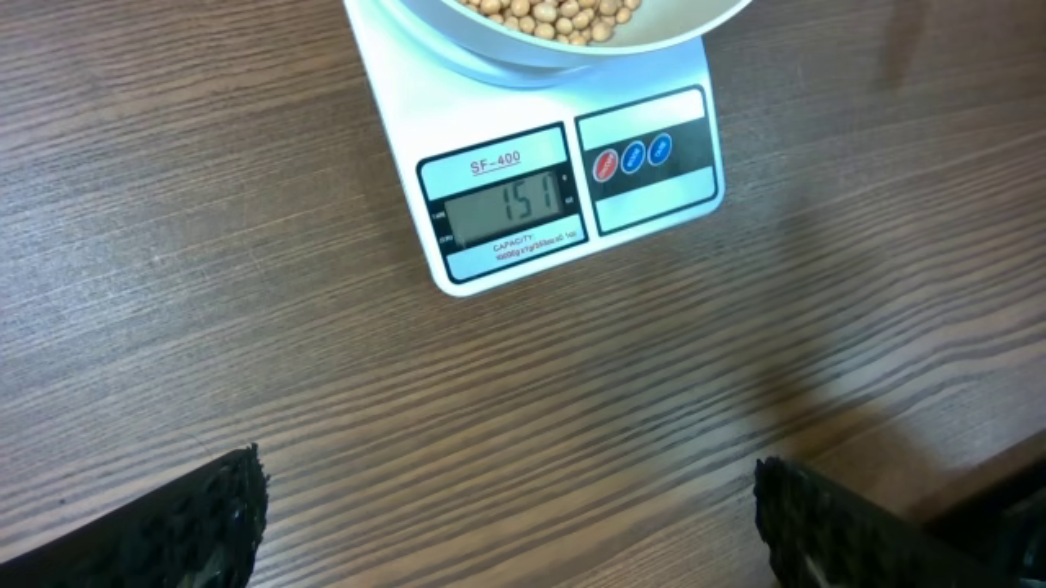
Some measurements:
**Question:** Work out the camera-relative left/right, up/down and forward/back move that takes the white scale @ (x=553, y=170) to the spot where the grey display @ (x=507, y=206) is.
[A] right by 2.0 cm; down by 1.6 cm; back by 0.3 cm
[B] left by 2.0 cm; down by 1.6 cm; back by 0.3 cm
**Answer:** [B]

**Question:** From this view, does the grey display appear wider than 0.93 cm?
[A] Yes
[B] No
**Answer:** [A]

